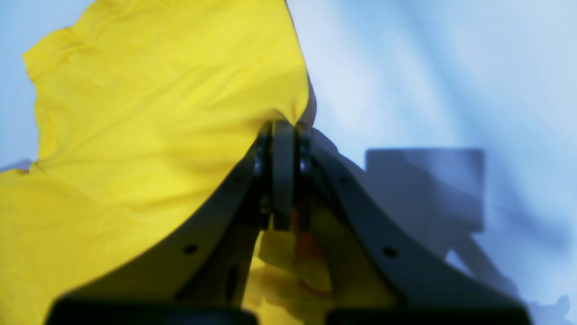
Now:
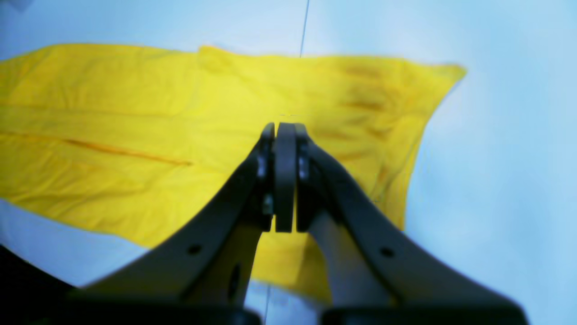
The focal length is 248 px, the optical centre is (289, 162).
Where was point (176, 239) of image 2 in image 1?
on the gripper
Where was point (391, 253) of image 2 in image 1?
on the gripper
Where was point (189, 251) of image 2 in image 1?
on the gripper
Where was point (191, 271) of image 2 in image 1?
on the gripper
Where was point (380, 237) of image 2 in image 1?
on the gripper
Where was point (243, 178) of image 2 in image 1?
on the gripper
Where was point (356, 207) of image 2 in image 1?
on the gripper
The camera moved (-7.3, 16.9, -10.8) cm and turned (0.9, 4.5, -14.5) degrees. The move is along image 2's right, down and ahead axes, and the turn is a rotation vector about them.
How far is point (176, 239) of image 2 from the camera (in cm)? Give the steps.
In image 1: it moves with the camera, so can't triangulate
Estimated depth: about 6.0 cm
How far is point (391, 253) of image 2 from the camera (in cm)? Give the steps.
In image 1: it moves with the camera, so can't triangulate
Estimated depth: about 5.8 cm
